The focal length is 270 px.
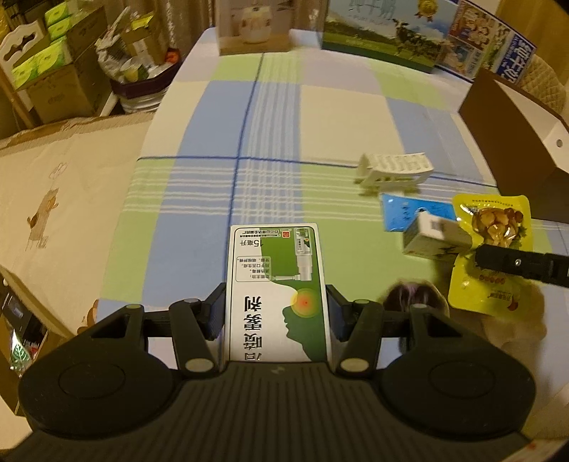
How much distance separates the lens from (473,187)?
1.010ft

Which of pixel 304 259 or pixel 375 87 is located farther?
pixel 375 87

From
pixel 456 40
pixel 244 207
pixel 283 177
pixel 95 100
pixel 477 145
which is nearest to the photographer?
pixel 244 207

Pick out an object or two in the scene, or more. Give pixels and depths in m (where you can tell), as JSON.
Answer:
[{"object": "blue packet", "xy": [409, 210], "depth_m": 0.271}, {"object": "small white carton", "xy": [436, 236], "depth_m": 0.217}, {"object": "brown box", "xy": [523, 142]}, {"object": "checked tablecloth", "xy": [221, 142], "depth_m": 0.306}, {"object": "white slatted rack", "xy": [393, 171], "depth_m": 0.250}, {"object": "green-and-white spray box", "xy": [279, 295], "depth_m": 0.137}]

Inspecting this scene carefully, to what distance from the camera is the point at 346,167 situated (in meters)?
0.300

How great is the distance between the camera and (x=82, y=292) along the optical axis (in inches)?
17.95

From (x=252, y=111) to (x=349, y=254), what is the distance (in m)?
0.230

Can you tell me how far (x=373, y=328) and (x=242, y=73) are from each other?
0.433 m

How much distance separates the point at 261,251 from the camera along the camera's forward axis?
5.97 inches

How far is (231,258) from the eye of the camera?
0.149 metres

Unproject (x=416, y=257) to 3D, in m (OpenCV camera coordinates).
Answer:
(0.143, 0.032, 0.248)

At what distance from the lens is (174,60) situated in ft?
2.703

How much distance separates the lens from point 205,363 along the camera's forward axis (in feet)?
0.202

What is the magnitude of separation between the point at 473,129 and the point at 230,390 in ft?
1.728

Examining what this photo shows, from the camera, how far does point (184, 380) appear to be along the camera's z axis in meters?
0.055

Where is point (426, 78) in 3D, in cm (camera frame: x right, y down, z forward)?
(33.5, -33.3, 46.1)

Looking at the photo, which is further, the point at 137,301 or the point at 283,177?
the point at 283,177

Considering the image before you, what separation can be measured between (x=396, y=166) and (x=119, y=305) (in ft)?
0.999
